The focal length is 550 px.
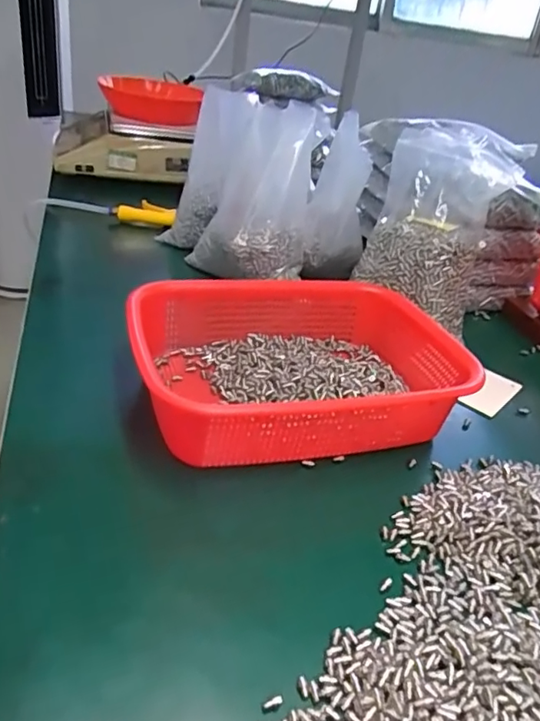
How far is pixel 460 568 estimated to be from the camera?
37.1 centimetres

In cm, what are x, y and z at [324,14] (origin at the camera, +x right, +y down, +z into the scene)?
(15.3, -97.1, 153.1)

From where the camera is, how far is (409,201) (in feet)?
2.204

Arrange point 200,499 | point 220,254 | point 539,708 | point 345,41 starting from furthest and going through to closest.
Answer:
point 345,41, point 220,254, point 200,499, point 539,708

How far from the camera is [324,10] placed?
1.525m

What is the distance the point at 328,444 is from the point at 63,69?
158.7 centimetres

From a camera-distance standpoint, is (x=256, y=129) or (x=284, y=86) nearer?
(x=256, y=129)

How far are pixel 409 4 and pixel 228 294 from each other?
228.3 cm

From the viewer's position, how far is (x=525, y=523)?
391mm

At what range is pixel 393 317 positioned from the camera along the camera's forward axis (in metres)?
0.576

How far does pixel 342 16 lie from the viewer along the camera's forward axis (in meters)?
1.579

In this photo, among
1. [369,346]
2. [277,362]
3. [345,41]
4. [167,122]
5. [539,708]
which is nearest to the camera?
[539,708]

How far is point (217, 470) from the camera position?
0.424 metres

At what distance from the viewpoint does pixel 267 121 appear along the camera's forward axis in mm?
621

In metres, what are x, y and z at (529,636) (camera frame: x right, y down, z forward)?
(0.156, 0.166, 0.331)

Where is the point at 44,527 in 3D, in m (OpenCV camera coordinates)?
(-0.146, 0.108, 0.356)

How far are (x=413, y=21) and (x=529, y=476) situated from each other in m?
2.591

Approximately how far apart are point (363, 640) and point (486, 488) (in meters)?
0.177

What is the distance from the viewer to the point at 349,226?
27.62 inches

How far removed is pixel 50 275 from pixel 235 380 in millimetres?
307

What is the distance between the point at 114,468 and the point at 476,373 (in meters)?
0.301

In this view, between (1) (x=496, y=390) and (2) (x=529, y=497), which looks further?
(1) (x=496, y=390)

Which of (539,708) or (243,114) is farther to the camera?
(243,114)
